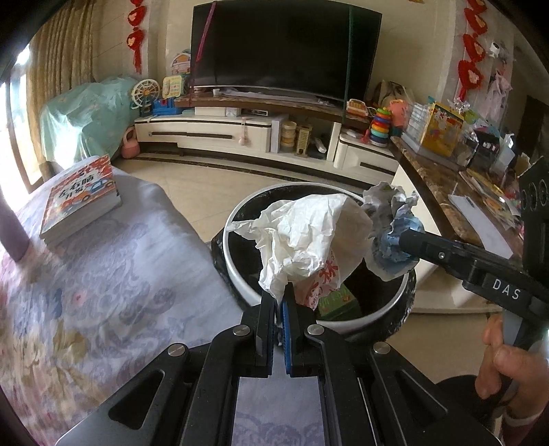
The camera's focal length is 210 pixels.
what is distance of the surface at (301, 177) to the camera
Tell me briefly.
Close to 47.0 inches.
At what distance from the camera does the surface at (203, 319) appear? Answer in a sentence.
It's roughly 6.1 inches from the lens.
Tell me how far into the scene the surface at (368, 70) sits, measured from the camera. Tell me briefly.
Around 32.9 inches.
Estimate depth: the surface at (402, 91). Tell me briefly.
Roughly 38.6 inches.
